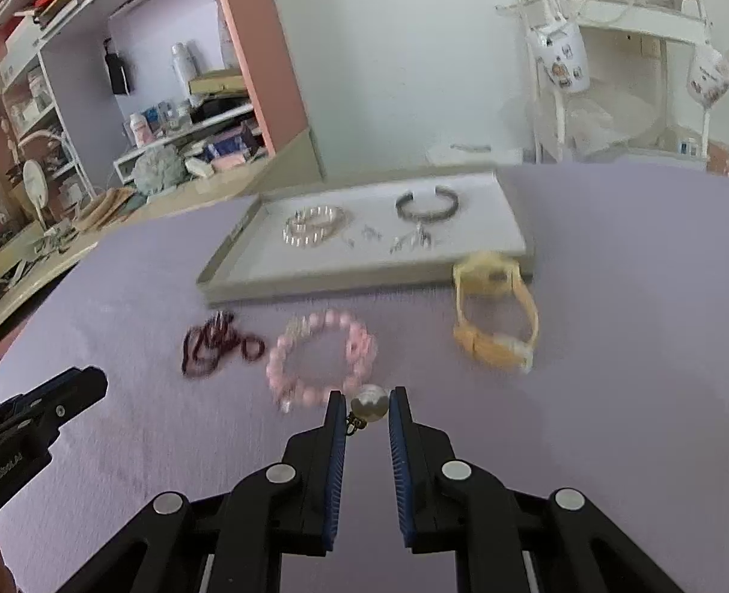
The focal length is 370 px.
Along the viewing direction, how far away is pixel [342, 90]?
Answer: around 83.4 cm
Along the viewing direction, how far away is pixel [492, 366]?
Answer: around 21.7 cm
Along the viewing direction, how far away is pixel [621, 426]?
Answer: around 16.3 cm
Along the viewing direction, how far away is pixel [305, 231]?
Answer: around 39.2 cm
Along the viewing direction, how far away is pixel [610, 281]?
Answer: around 24.7 cm
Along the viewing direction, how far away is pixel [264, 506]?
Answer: around 6.5 cm
